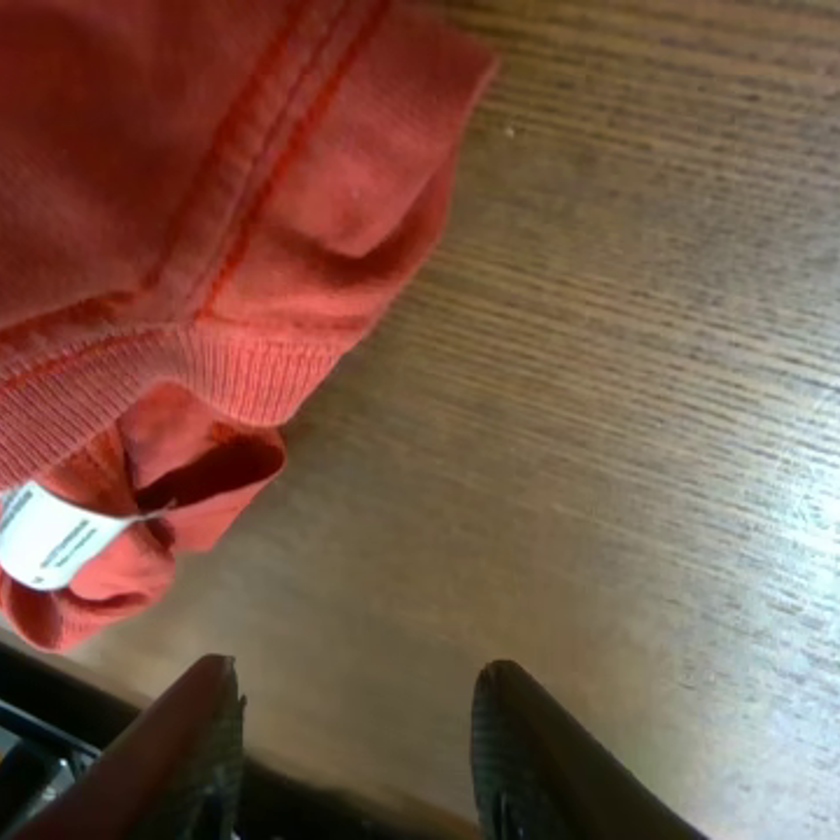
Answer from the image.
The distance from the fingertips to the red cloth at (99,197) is 8 centimeters.
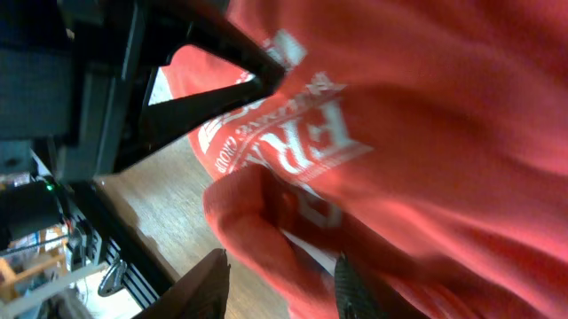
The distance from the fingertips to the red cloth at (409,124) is 9 centimeters.
